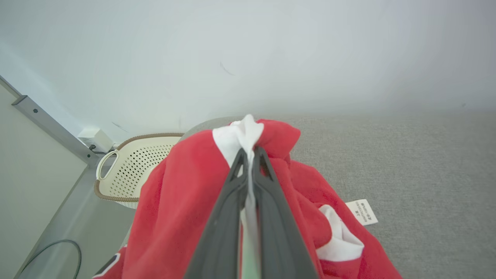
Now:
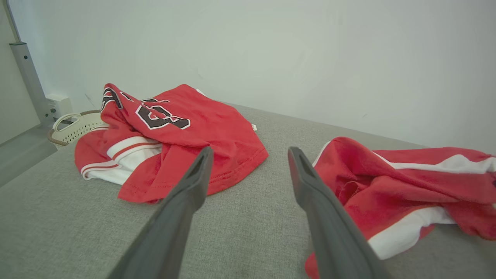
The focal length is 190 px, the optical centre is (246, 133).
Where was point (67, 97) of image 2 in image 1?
[99, 129]
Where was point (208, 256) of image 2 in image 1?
out of view
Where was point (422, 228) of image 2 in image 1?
out of view
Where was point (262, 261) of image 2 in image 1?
out of view
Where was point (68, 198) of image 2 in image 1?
out of view
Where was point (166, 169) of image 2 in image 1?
out of view
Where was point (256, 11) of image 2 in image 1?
out of view
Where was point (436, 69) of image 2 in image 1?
out of view
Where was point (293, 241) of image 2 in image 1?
out of view
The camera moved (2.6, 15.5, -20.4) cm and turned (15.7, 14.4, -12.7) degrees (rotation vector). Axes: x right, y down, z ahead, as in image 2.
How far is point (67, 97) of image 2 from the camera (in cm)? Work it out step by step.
Same point in image 1: (99, 129)
Lens distortion: too large to triangulate
Estimated depth ≈ 70.3 cm
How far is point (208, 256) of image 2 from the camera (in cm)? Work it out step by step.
Same point in image 1: out of view, so can't triangulate
Estimated depth ≈ 16.0 cm
